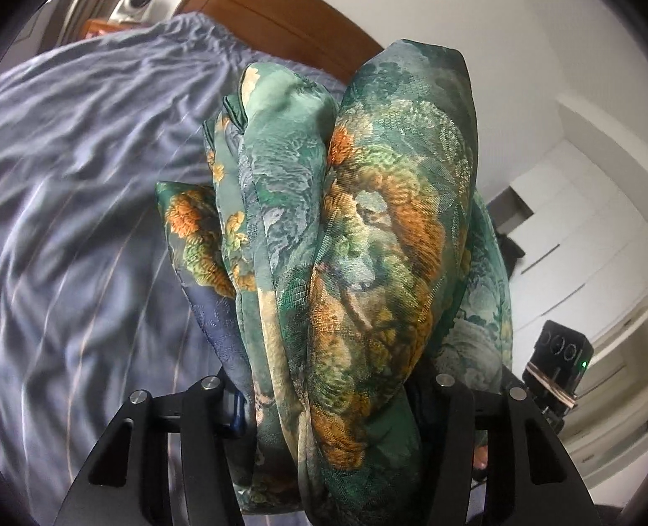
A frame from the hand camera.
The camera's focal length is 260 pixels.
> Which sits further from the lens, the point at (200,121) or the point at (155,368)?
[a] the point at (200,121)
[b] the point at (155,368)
a
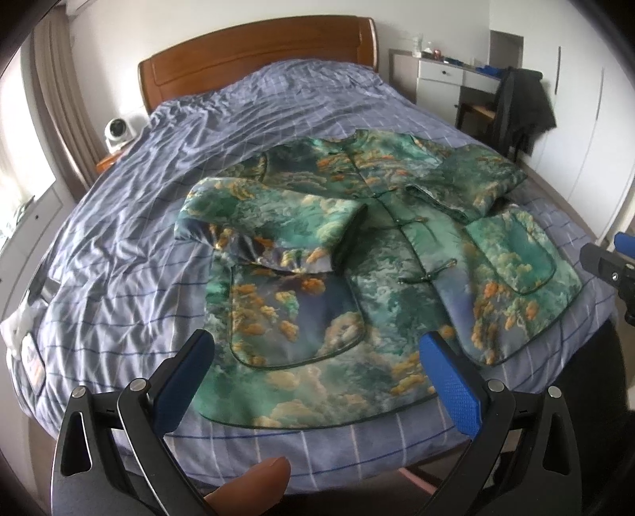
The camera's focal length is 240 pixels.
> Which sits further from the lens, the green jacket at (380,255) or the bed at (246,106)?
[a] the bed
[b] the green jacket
a
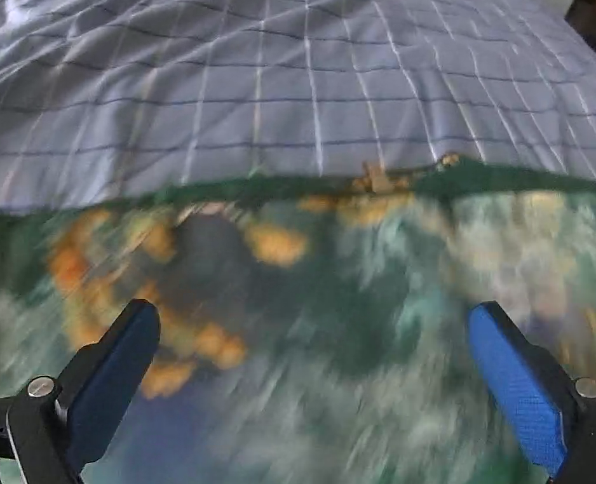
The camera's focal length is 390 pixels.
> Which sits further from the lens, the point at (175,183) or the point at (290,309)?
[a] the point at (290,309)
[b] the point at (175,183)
b
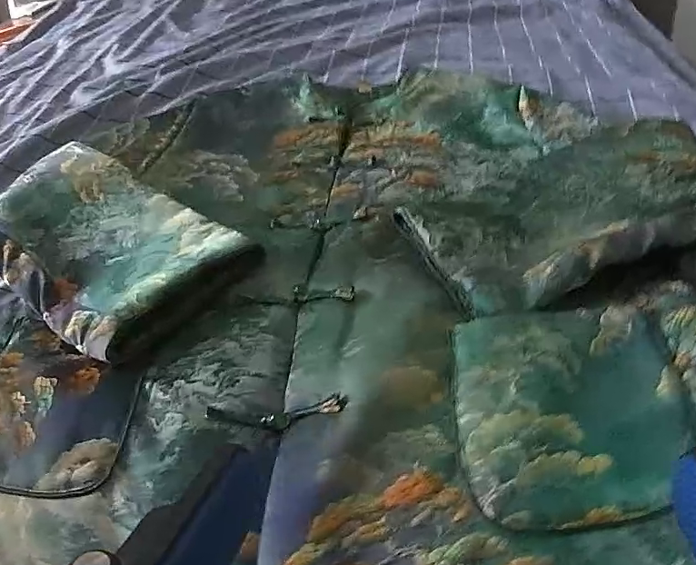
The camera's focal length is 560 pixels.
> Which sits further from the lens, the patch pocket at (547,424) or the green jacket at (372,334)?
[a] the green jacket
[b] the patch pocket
a
